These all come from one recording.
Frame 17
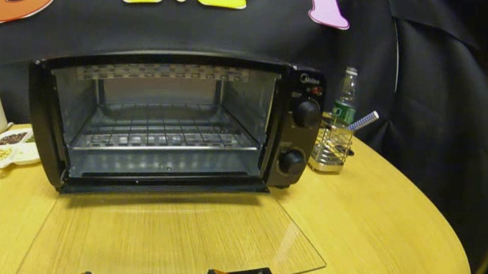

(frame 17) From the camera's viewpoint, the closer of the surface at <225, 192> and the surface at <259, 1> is the surface at <225, 192>.
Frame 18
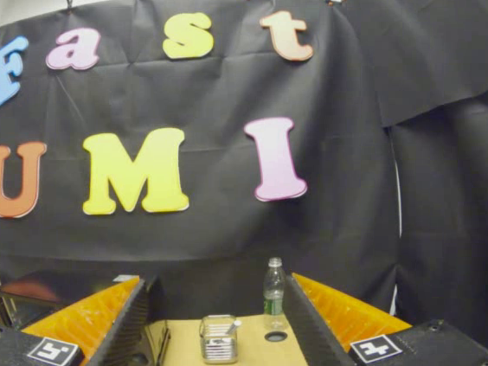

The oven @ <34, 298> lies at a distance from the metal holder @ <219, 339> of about 0.394 m.
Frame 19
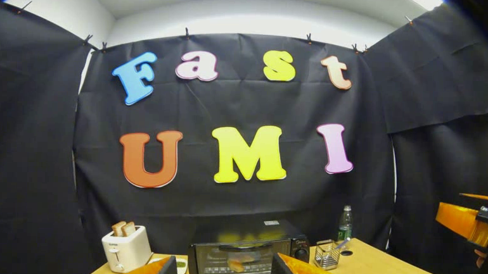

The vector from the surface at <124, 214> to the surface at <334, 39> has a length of 1.837 m.
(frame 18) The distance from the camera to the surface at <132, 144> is 0.852 m.
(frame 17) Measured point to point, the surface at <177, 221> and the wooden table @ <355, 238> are 0.229 m apart.
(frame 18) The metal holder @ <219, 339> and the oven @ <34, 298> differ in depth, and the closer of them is the oven.
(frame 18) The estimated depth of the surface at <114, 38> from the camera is 0.861 m.
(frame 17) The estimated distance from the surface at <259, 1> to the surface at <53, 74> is 0.614 m.
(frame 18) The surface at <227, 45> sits 0.925 m from the camera.
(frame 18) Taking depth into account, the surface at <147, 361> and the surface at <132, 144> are 0.724 m apart.
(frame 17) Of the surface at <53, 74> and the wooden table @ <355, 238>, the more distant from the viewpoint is the wooden table @ <355, 238>.
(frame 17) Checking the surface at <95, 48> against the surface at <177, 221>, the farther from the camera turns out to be the surface at <95, 48>.
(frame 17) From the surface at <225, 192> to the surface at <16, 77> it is 0.601 m.
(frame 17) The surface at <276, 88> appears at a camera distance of 0.265 m.
